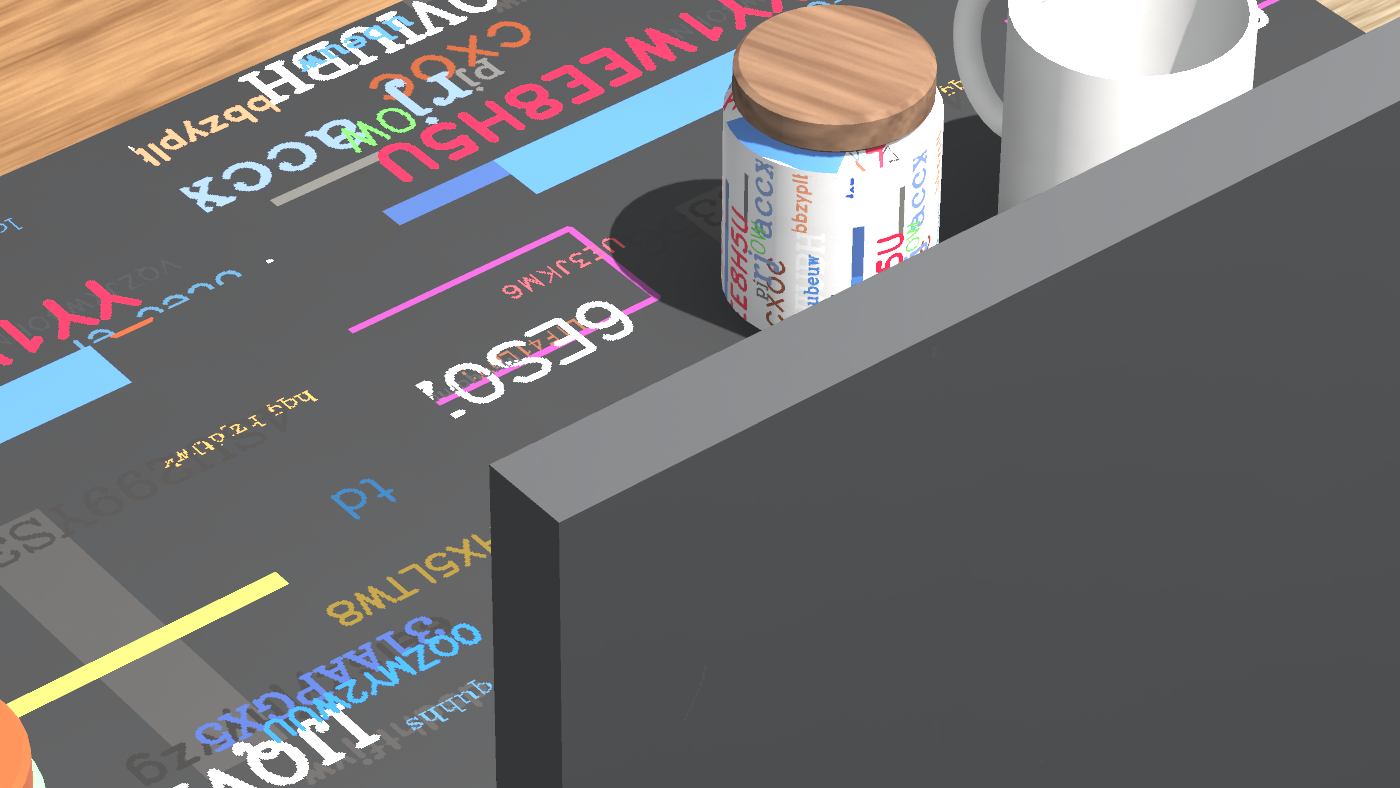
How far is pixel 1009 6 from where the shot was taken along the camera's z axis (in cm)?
192.6

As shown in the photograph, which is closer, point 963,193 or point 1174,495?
point 1174,495

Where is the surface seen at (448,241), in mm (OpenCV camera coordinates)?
(-89, -54, 1986)

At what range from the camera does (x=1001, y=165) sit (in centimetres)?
196.4

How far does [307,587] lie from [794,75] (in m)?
0.242

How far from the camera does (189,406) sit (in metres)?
1.913

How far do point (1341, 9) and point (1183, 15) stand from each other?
1.787 meters

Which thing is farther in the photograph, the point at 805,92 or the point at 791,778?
the point at 805,92

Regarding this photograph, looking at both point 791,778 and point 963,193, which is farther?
point 963,193

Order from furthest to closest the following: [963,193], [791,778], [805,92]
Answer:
[963,193], [805,92], [791,778]

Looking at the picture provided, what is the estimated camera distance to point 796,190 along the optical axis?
6.209 feet

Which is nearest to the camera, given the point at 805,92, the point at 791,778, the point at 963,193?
the point at 791,778

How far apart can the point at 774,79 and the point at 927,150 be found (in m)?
0.058

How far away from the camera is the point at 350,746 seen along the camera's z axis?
1.780m

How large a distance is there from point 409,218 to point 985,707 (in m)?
0.943

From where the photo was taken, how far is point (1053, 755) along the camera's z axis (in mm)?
1099

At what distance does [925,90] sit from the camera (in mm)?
1891

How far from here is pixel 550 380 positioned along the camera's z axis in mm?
1925

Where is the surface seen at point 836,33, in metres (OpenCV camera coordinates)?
(0.047, -0.123, 1.914)

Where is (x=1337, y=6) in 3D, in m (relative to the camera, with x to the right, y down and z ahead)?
(0.426, -0.259, 3.735)

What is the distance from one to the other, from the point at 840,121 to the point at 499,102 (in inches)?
8.41

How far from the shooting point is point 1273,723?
1.145 m

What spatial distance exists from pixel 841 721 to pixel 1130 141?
2.893ft
